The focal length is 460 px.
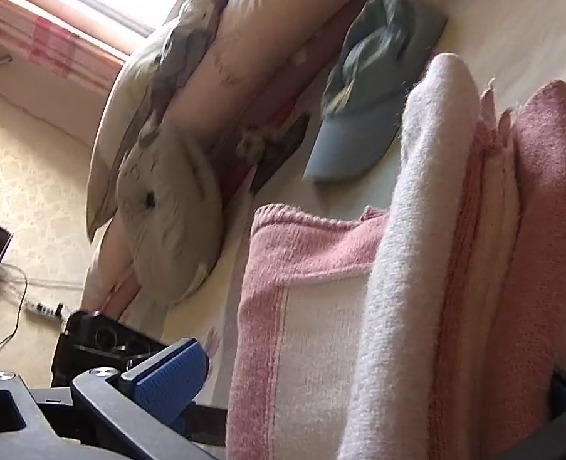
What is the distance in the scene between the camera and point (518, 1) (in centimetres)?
36.2

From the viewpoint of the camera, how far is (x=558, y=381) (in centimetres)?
8.8

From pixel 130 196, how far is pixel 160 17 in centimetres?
211.2

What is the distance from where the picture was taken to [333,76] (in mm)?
586

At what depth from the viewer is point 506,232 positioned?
0.105 m

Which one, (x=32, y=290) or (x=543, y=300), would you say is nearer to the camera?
(x=543, y=300)

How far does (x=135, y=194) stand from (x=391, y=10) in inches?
26.92

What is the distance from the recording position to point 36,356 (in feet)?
6.743

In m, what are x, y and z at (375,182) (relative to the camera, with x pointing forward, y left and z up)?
(0.457, -0.091, 0.047)

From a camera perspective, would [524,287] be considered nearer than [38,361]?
Yes

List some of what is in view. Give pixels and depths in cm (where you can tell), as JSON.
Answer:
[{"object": "blue cap", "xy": [371, 96], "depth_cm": 48.5}, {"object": "garment", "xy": [308, 284]}]

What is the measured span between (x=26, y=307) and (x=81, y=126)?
4.233 feet

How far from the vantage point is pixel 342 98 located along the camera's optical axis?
0.513 meters

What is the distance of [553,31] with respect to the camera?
0.989 feet

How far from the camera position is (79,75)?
2.697 metres

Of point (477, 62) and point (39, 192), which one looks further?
point (39, 192)

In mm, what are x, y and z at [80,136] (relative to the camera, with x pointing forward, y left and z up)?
(2898, 1376, 617)

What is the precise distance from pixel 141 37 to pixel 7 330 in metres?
1.889
